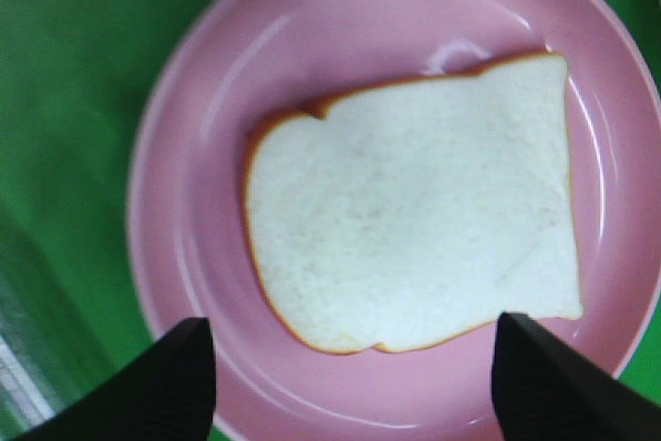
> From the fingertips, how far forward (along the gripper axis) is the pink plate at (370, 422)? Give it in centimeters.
about 8 centimeters
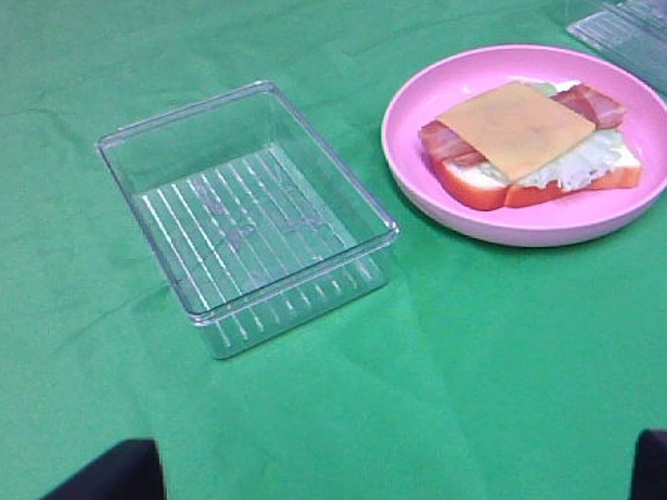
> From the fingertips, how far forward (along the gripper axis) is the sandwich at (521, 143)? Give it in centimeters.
about 41 centimeters
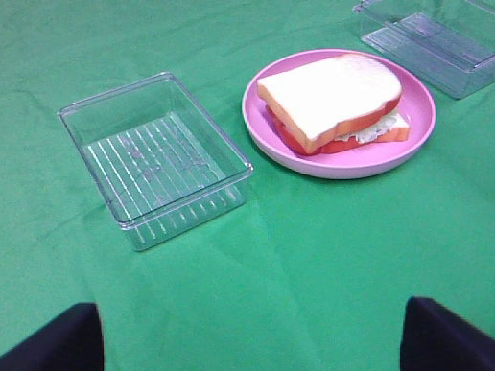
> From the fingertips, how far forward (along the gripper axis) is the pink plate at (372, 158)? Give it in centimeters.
about 39 centimeters
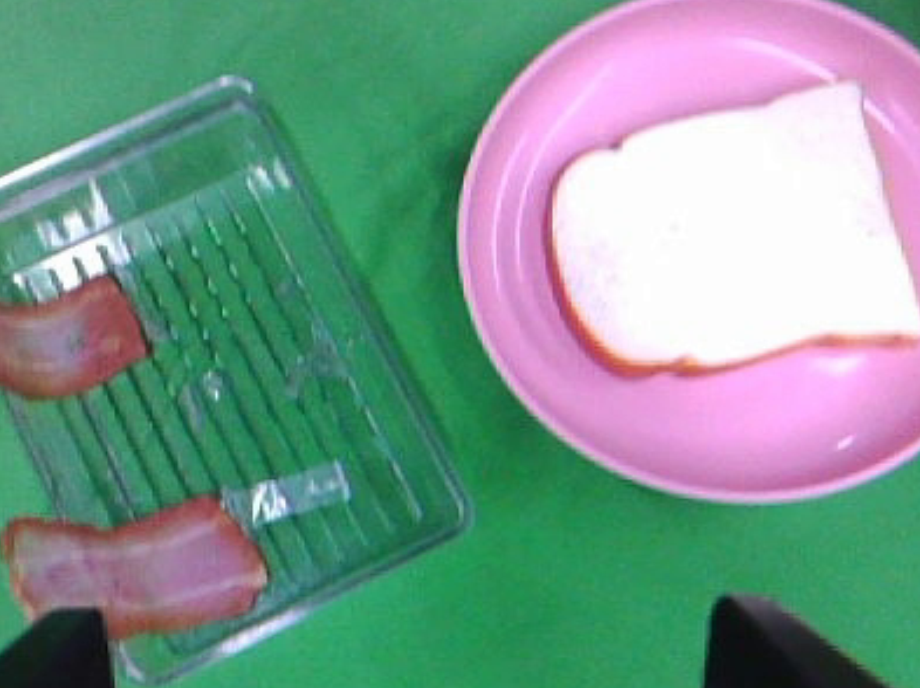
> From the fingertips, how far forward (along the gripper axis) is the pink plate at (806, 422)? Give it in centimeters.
about 31 centimeters
